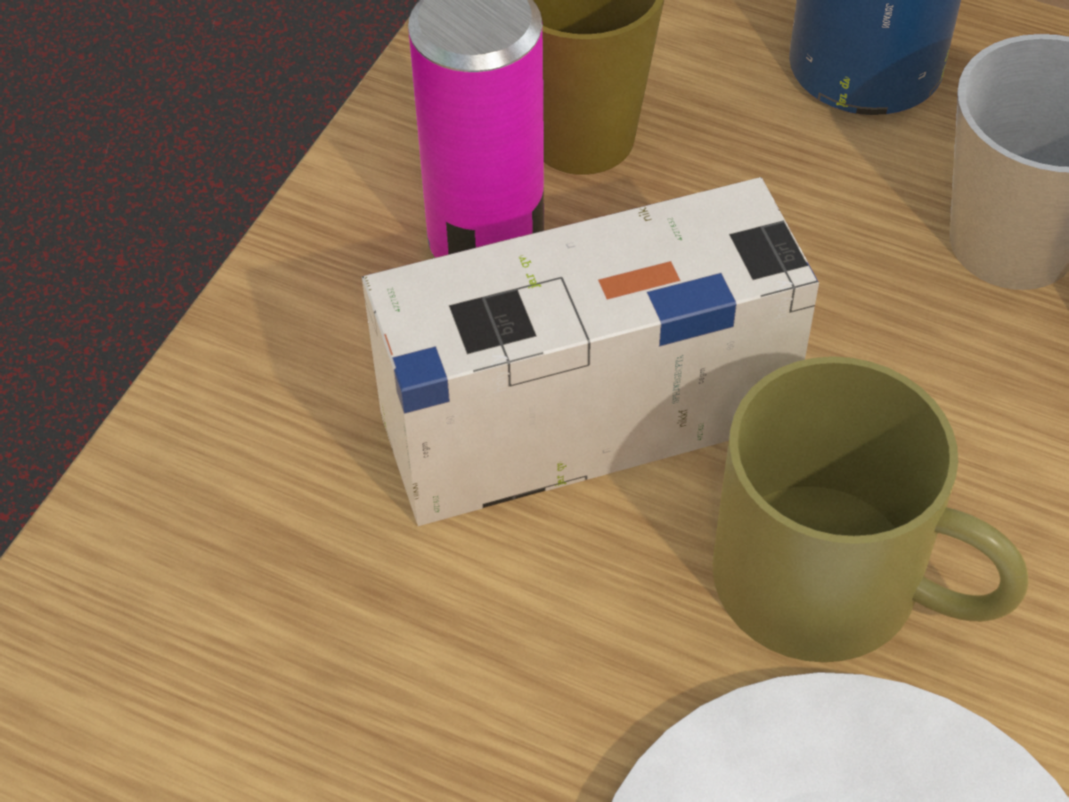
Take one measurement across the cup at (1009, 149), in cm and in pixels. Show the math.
Physical span ~ 10.9 cm
Edges: (1009, 38), (1009, 288)
Span in the image = 288 - 38 = 250 px
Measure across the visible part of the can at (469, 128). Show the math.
Physical span ~ 5.2 cm
Edges: (418, 129), (543, 127)
Span in the image = sqrt((543 - 418)**2 + (129 - 127)**2) = 125 px
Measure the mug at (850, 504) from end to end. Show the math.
Physical span ~ 11.5 cm
Edges: (810, 358), (888, 641)
Span in the image = sqrt((888 - 810)**2 + (641 - 358)**2) = 294 px
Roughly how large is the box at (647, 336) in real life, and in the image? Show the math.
Physical span ~ 17.7 cm
Edges: (380, 403), (816, 294)
Span in the image = sqrt((816 - 380)**2 + (403 - 294)**2) = 449 px
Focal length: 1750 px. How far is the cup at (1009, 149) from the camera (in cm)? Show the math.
Depth = focal length * physical span / span in the image = 1750 * 10.9 / 250 = 76.3 cm
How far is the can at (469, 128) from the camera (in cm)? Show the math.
Depth = focal length * physical span / span in the image = 1750 * 5.2 / 125 = 72.8 cm
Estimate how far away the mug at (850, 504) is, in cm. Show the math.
Depth = focal length * physical span / span in the image = 1750 * 11.5 / 294 = 68.5 cm
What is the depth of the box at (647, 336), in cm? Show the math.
Depth = focal length * physical span / span in the image = 1750 * 17.7 / 449 = 69.0 cm
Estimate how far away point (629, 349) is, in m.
0.659
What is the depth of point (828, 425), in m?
0.679
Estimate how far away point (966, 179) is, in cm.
74.4
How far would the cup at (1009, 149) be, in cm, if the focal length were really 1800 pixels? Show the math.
Depth = focal length * physical span / span in the image = 1800 * 10.9 / 250 = 78.5 cm
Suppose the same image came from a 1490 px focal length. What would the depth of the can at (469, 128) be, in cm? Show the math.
Depth = focal length * physical span / span in the image = 1490 * 5.2 / 125 = 62.0 cm
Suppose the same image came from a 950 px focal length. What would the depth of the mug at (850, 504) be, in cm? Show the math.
Depth = focal length * physical span / span in the image = 950 * 11.5 / 294 = 37.2 cm
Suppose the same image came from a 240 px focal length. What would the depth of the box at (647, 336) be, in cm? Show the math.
Depth = focal length * physical span / span in the image = 240 * 17.7 / 449 = 9.5 cm
